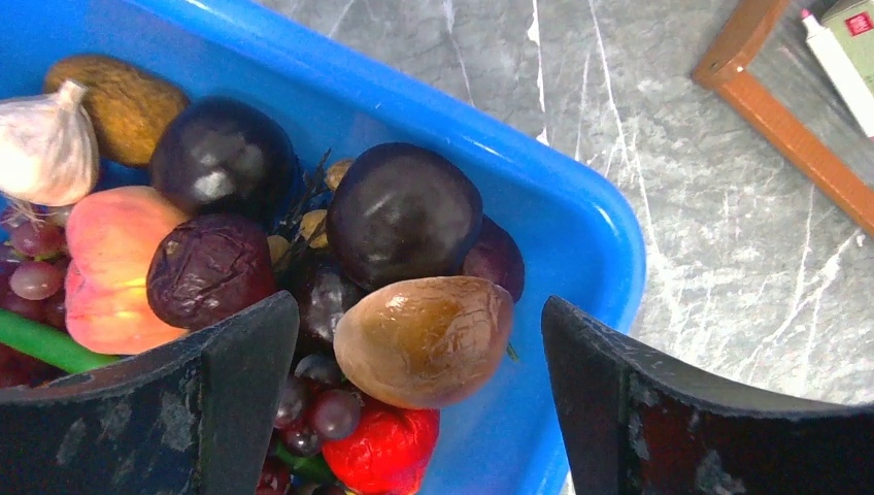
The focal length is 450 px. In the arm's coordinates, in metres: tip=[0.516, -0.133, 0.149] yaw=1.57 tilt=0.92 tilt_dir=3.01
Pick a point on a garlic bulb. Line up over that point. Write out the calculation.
Garlic bulb: at (46, 144)
Going straight down, the gripper lands at: (413, 299)
Error right in the image ≈ -0.148 m
Error up in the image ≈ 0.059 m
Image right, in the arm's axes = (cos(yaw), sin(yaw)) = (cos(1.57), sin(1.57)) = (0.001, 1.000)
Image up, in the arm's axes = (-sin(yaw), cos(yaw)) = (-1.000, 0.001)
Move = error right * image right + error up * image up = -0.148 * (0.001, 1.000) + 0.059 * (-1.000, 0.001) = (-0.059, -0.148) m
New position = tip + move = (0.516, -0.133) + (-0.059, -0.148) = (0.457, -0.281) m
Distance to move = sqrt((-0.059)^2 + (-0.148)^2) = 0.159 m
Lined up before the move (within 0.02 m)? 0.159 >= 0.02, so no
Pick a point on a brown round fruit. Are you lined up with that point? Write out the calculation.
Brown round fruit: at (425, 338)
Going straight down, the gripper lands at: (413, 299)
Error right in the image ≈ 0.004 m
Error up in the image ≈ -0.015 m
Image right, in the arm's axes = (cos(yaw), sin(yaw)) = (cos(1.57), sin(1.57)) = (0.001, 1.000)
Image up, in the arm's axes = (-sin(yaw), cos(yaw)) = (-1.000, 0.001)
Move = error right * image right + error up * image up = 0.004 * (0.001, 1.000) + (-0.015) * (-1.000, 0.001) = (0.015, 0.004) m
New position = tip + move = (0.516, -0.133) + (0.015, 0.004) = (0.531, -0.129) m
Distance to move = sqrt(0.015^2 + 0.004^2) = 0.016 m
Lined up (within 0.02 m)? 0.016 < 0.02, so yes
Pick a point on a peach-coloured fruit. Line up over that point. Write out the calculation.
Peach-coloured fruit: at (110, 263)
Going straight down, the gripper lands at: (413, 299)
Error right in the image ≈ -0.121 m
Error up in the image ≈ 0.011 m
Image right, in the arm's axes = (cos(yaw), sin(yaw)) = (cos(1.57), sin(1.57)) = (0.001, 1.000)
Image up, in the arm's axes = (-sin(yaw), cos(yaw)) = (-1.000, 0.001)
Move = error right * image right + error up * image up = -0.121 * (0.001, 1.000) + 0.011 * (-1.000, 0.001) = (-0.011, -0.121) m
New position = tip + move = (0.516, -0.133) + (-0.011, -0.121) = (0.505, -0.254) m
Distance to move = sqrt((-0.011)^2 + (-0.121)^2) = 0.121 m
Lined up before the move (within 0.02 m)? 0.121 >= 0.02, so no
